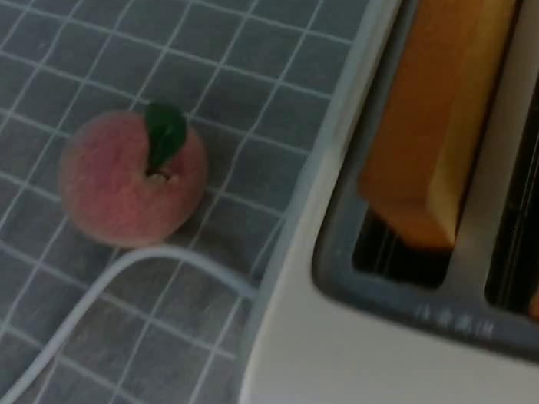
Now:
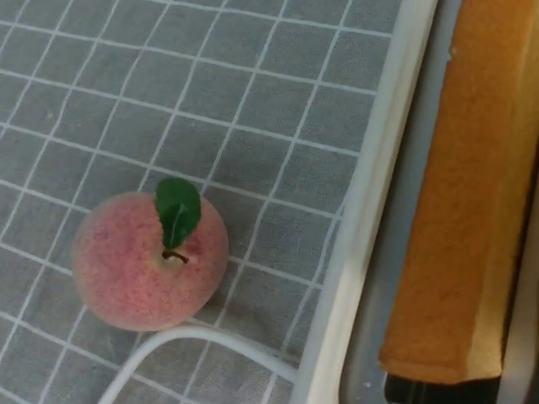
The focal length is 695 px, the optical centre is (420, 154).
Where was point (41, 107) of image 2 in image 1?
[34, 37]
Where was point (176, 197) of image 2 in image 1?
[165, 118]
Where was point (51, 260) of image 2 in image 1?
[31, 182]
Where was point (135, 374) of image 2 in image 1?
[105, 292]
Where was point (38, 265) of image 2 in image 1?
[17, 187]
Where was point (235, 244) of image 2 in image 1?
[213, 175]
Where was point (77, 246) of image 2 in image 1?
[64, 158]
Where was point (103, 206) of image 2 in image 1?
[94, 120]
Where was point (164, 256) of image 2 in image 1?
[148, 173]
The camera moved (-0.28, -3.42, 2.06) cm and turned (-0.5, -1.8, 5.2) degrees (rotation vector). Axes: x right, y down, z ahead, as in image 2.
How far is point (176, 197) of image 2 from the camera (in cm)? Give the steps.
Same point in image 1: (165, 118)
Lens distortion: small
With the camera's turn undone = (165, 118) rotated by (0.5, 1.8, -5.2) degrees = (187, 134)
Parallax in y = 134 − 197 = -63 px
Pixels from centre = 134 − 154 = -20 px
Depth = (focal length × move down − pixels from centre × move ahead) ÷ parallax = (695 × (-3.42) − (-20) × 2.06) ÷ (-63) = (-2376.9 − (-41.2)) ÷ (-63) = -2335.7 ÷ (-63) = 37.1 cm
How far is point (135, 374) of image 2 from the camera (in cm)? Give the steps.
Same point in image 1: (105, 292)
Lens distortion: small
With the camera's turn undone = (105, 292) rotated by (0.5, 1.8, -5.2) degrees = (145, 310)
Parallax in y = 310 − 374 = -64 px
Pixels from centre = 310 − 154 = 156 px
Depth = (focal length × move down − pixels from centre × move ahead) ÷ parallax = (695 × (-3.42) − 156 × 2.06) ÷ (-64) = (-2376.9 − 321.36) ÷ (-64) = -2698.26 ÷ (-64) = 42.2 cm
